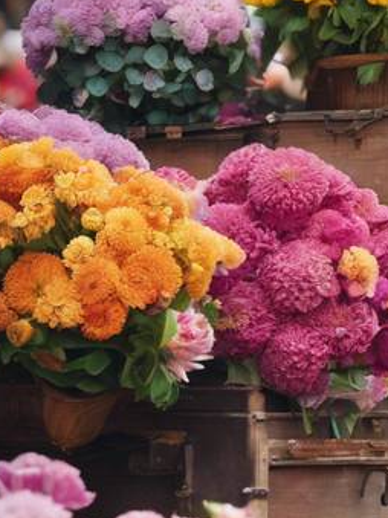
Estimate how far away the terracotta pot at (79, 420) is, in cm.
413.3
